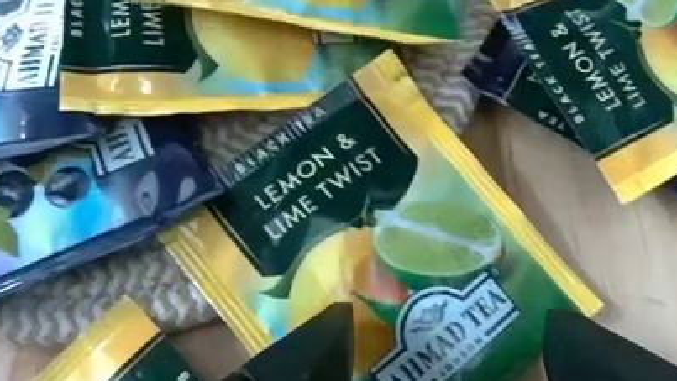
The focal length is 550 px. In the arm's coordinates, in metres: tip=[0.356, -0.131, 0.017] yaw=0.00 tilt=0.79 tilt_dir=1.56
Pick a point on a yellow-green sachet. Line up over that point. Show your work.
Yellow-green sachet: at (372, 260)
Spot straight below the gripper: (458, 343)
Error right in the image ≈ -0.018 m
Error up in the image ≈ 0.017 m
Image right, in the arm's axes = (cos(yaw), sin(yaw)) = (cos(0.00), sin(0.00)) = (1.000, 0.000)
Image up, in the arm's axes = (-sin(yaw), cos(yaw)) = (0.000, 1.000)
Move = error right × image right + error up × image up = -0.018 × (1.000, 0.000) + 0.017 × (0.000, 1.000) = (-0.018, 0.017) m
Target = tip + move = (0.356, -0.131) + (-0.018, 0.017) = (0.338, -0.114) m
Distance to move = √((-0.018)² + 0.017²) = 0.025 m
Lined up before the move (within 0.02 m)? 0.025 ≥ 0.02, so no
